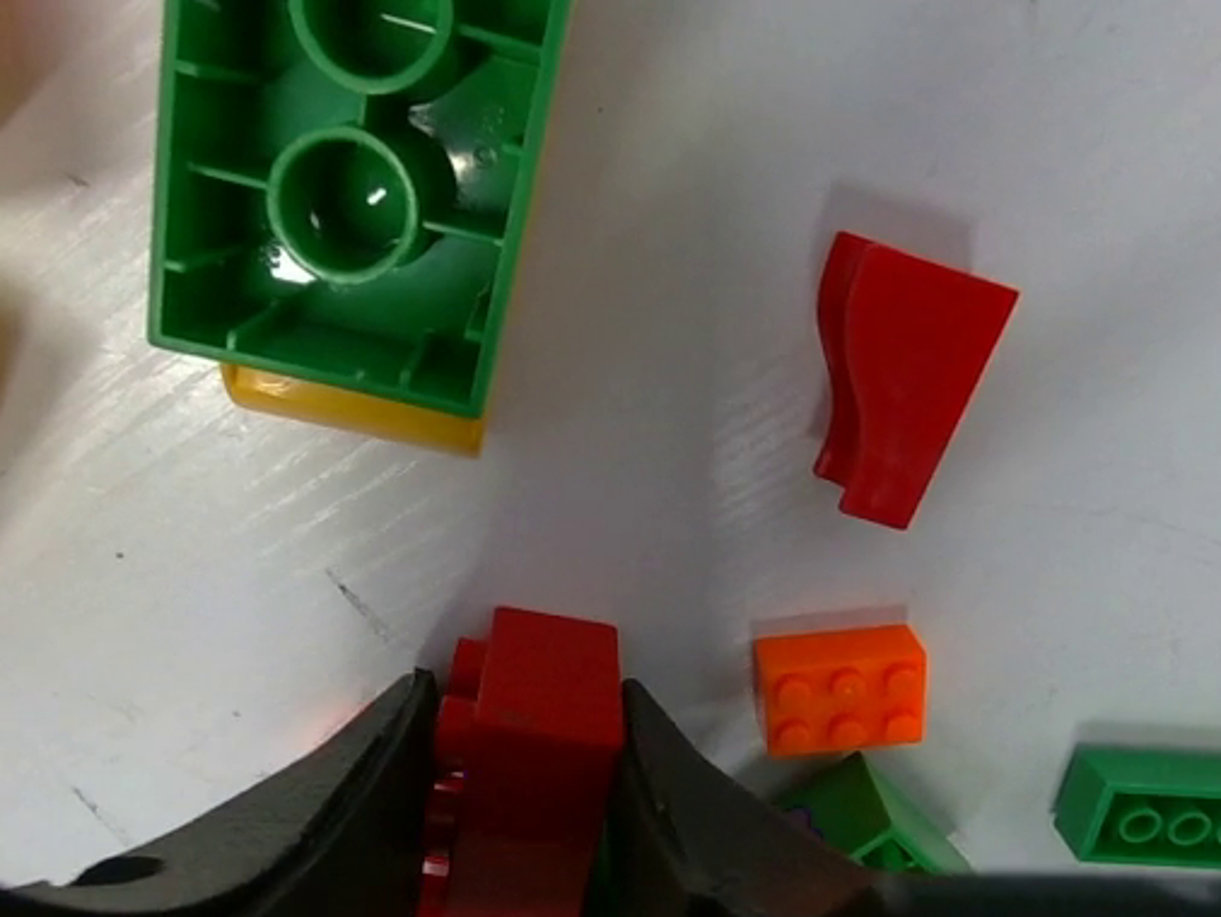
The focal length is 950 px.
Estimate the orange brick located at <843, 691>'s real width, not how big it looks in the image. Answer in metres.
I'd say 0.025 m.
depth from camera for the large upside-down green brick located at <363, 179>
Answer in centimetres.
Around 8.8 cm.
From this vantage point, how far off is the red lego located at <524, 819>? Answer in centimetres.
Roughly 12.1 cm from the viewpoint.
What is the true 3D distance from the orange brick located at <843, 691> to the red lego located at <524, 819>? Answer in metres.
Estimated: 0.052 m.
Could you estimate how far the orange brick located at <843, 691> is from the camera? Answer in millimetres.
Somewhere near 140 mm.
